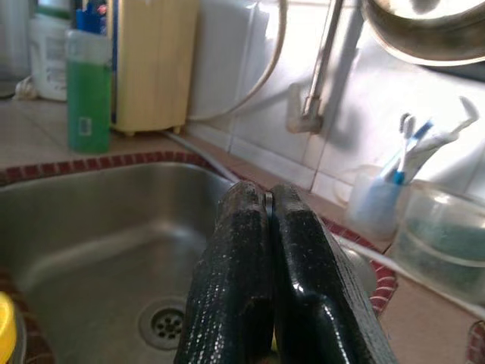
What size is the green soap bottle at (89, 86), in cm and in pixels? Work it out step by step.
Real span ≈ 17.0 cm
Endpoints: (89, 32), (89, 152)
Span in the image = 152 - 32 = 120 px
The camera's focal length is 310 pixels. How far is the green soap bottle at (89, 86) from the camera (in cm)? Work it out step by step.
Depth = focal length × real span / span in the image = 310 × 17.0 / 120 = 43.9 cm
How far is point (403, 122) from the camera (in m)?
0.32
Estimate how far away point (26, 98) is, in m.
0.68
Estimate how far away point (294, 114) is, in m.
0.43
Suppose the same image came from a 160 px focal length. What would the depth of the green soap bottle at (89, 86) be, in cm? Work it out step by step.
Depth = focal length × real span / span in the image = 160 × 17.0 / 120 = 22.7 cm
